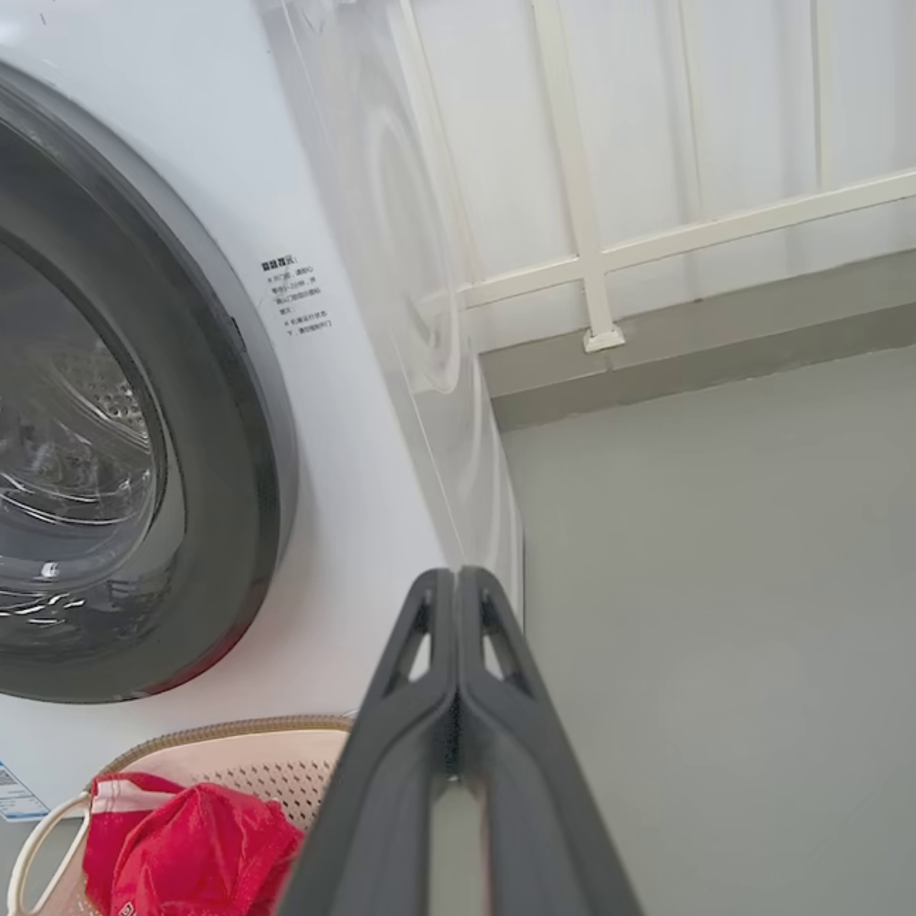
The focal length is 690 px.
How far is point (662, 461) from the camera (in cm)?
101.5
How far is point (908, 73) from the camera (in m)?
1.087
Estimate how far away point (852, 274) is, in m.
1.230
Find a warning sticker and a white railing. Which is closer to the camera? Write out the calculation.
Warning sticker: pixel (292, 280), depth ≈ 41.1 cm
White railing: pixel (556, 272), depth ≈ 119.2 cm
Depths: 41.1 < 119.2
Closer: warning sticker
